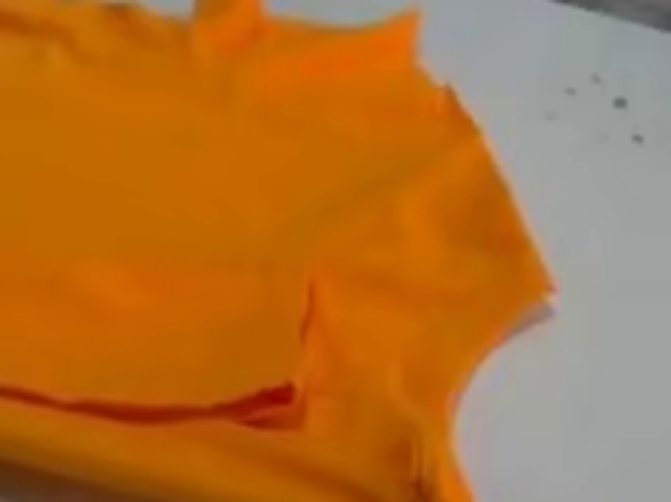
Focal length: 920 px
In terms of distance to the camera, which is greater: the surface at (565, 107) or the surface at (576, 251)? Answer in a sentence.
Answer:
In terms of distance to the camera, between the surface at (565, 107) and the surface at (576, 251) the larger belongs to the surface at (565, 107).
depth from camera for the surface at (582, 208)
Answer in a sentence.
Answer:
Along the camera's viewing axis, the surface at (582, 208) is 425 millimeters out.
From where the camera is, is the surface at (307, 119) the more distant one compared to the surface at (57, 394)? Write 1 for yes and 0 for no.
Answer:
1
Of the surface at (459, 169) and the surface at (329, 318), is the latter farther from the camera? Write 1 for yes and 0 for no.
Answer:
0
how far the surface at (307, 119) from the surface at (459, 169)
Answer in a sentence.
Answer:
The distance separating the surface at (307, 119) and the surface at (459, 169) is roughly 83 millimeters.
